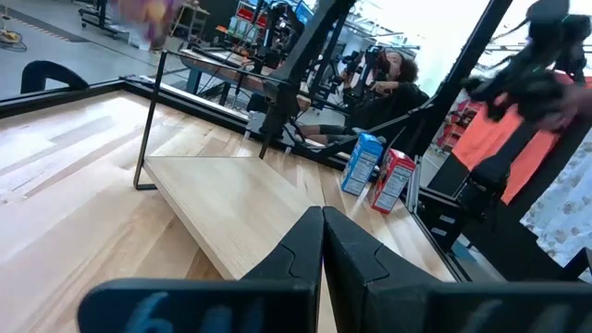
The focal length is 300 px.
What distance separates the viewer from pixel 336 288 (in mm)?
85

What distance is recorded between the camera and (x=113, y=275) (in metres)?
0.27

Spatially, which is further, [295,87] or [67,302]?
[295,87]

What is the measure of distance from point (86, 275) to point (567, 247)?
300.8 centimetres

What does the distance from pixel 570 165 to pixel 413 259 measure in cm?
267.1

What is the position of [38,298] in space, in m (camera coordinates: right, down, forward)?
(-0.198, 0.099, 0.226)

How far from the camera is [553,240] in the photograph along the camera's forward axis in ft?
7.64

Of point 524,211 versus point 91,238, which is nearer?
point 91,238

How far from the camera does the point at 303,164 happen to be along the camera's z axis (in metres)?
0.73

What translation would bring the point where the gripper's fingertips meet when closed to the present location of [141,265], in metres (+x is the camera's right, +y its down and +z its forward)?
(-0.160, 0.074, 0.177)

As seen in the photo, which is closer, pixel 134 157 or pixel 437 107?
pixel 134 157

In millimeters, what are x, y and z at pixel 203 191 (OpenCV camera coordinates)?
(-115, 28, 363)

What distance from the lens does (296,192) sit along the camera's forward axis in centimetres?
46.1

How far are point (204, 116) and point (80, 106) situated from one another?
10.31 inches

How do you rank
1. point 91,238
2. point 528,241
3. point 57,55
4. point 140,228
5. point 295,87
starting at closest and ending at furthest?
point 91,238 → point 140,228 → point 295,87 → point 528,241 → point 57,55

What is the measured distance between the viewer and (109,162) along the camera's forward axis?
423mm

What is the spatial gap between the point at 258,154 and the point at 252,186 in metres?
0.27

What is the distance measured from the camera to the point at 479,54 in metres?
0.69

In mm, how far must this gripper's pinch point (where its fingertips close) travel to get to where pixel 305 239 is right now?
34

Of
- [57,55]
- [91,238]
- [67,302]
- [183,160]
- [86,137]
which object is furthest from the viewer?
[57,55]

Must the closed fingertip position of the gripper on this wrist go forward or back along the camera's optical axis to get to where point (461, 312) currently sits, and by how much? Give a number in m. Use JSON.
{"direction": "back", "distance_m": 0.074}

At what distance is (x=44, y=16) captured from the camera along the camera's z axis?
14.861ft

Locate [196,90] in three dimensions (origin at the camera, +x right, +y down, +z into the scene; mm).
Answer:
(-625, -486, 1844)

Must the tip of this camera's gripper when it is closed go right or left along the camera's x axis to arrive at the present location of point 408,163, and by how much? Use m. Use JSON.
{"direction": "right", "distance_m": 0.216}

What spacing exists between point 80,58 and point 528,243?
498.5 centimetres

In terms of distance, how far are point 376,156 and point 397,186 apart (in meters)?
0.07

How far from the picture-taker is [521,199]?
105.51 inches
